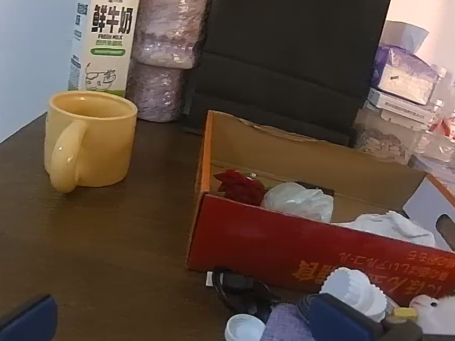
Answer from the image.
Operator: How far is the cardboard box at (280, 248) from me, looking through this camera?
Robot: ~30.1 cm.
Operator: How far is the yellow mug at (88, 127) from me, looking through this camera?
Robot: ~36.8 cm.
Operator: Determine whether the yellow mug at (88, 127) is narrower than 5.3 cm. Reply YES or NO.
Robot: NO.
